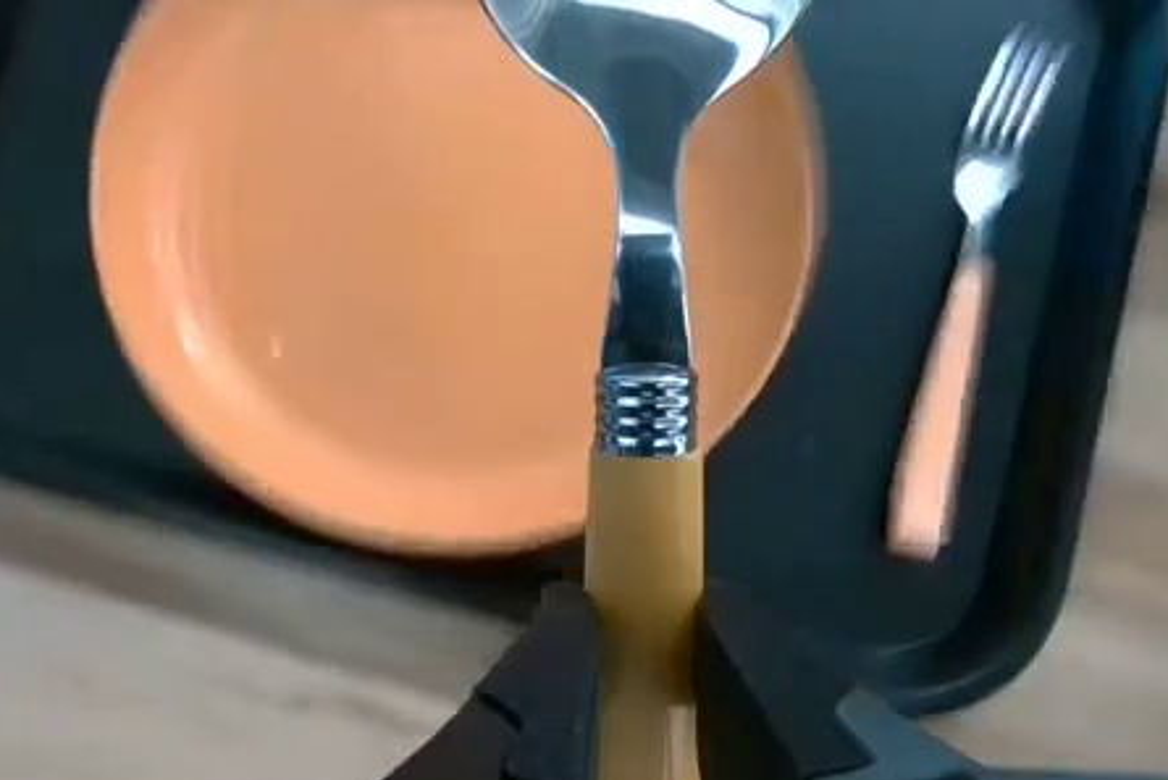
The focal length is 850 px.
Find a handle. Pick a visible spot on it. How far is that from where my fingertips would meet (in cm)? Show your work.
Where the fingertips would meet: pixel (640, 617), depth ≈ 10.9 cm
Handle: pixel (935, 442), depth ≈ 31.2 cm
Ahead = object depth - fingertip depth = 31.2 - 10.9 = 20.3 cm
Right of the fingertips ≈ 12.8 cm
Down from the fingertips ≈ -3.0 cm
Straight-line distance = √(ahead² + right² + down²) = √(20.3² + 12.8² + (-3.0)²) = 24.2 cm
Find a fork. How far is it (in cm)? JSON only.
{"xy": [1017, 90], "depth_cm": 34.2}
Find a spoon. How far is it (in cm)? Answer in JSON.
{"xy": [641, 56], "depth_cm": 10.1}
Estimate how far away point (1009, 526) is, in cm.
32.0
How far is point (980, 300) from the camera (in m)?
0.32
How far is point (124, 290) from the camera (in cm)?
29.0
